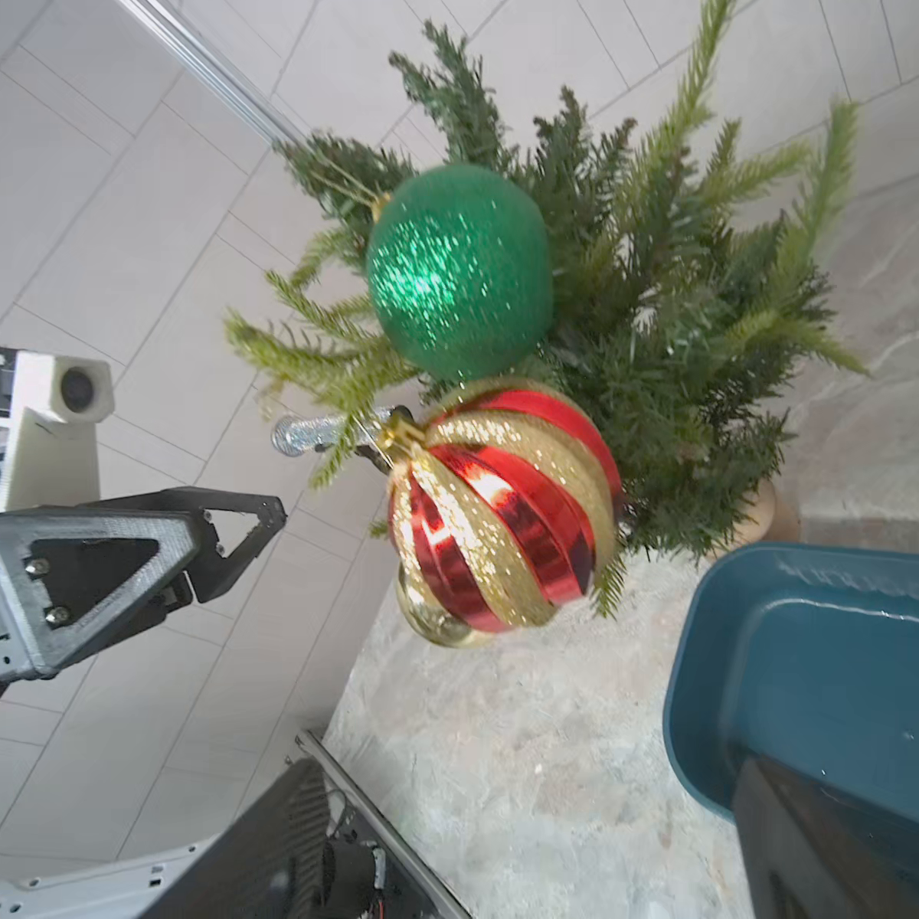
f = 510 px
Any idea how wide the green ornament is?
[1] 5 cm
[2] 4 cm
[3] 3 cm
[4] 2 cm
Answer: [1] 5 cm
